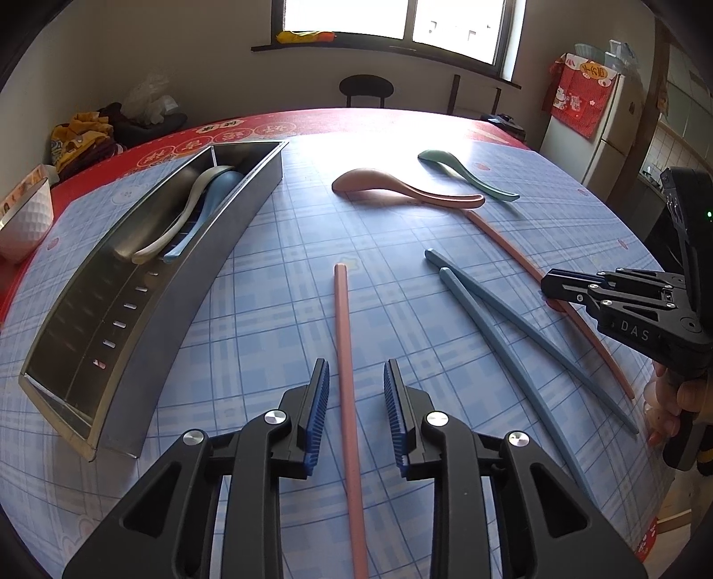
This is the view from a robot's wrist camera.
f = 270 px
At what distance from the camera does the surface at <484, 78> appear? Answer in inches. Approximately 42.3 in.
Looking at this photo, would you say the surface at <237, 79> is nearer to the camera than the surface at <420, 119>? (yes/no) No.
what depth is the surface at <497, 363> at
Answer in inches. Approximately 5.5 in.
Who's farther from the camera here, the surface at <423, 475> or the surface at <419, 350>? That's the surface at <419, 350>.
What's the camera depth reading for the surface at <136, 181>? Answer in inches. Estimated at 10.6 in.
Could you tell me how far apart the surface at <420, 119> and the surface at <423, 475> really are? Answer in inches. Somewhere around 24.7 in.
